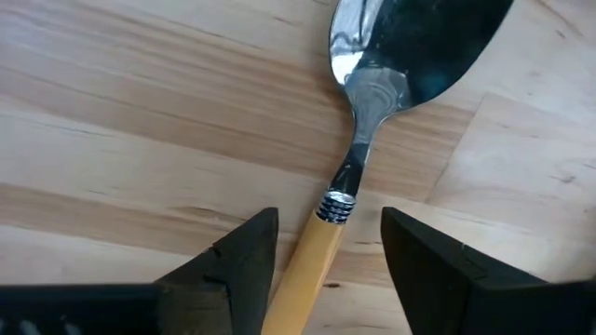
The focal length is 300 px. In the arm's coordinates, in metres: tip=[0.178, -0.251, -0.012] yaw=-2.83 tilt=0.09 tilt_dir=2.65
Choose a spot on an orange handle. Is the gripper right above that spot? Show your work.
Orange handle: at (312, 265)
Going straight down, the gripper lands at: (333, 218)
Error right in the picture: about -0.007 m
Error up in the picture: about -0.016 m
Picture right, in the arm's axes = (cos(yaw), sin(yaw)) = (cos(-2.83), sin(-2.83)) = (-0.952, -0.307)
Picture up, in the arm's axes = (-sin(yaw), cos(yaw)) = (0.307, -0.952)
Move = error right * picture right + error up * picture up = -0.007 * (-0.952, -0.307) + (-0.016) * (0.307, -0.952) = (0.002, 0.017) m
New position = tip + move = (0.178, -0.251) + (0.002, 0.017) = (0.180, -0.234) m
Length of the move = sqrt(0.002^2 + 0.017^2) = 0.017 m
Lined up (within 0.02 m)? 0.017 < 0.02, so yes
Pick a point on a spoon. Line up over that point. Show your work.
Spoon: at (358, 158)
Going straight down, the gripper lands at: (333, 218)
Error right in the picture: about 0.007 m
Error up in the picture: about 0.025 m
Picture right, in the arm's axes = (cos(yaw), sin(yaw)) = (cos(-2.83), sin(-2.83)) = (-0.952, -0.307)
Picture up, in the arm's axes = (-sin(yaw), cos(yaw)) = (0.307, -0.952)
Move = error right * picture right + error up * picture up = 0.007 * (-0.952, -0.307) + 0.025 * (0.307, -0.952) = (0.001, -0.026) m
New position = tip + move = (0.178, -0.251) + (0.001, -0.026) = (0.179, -0.277) m
Length of the move = sqrt(0.001^2 + (-0.026)^2) = 0.026 m
Lined up to begin with (within 0.02 m)? 0.026 >= 0.02, so no
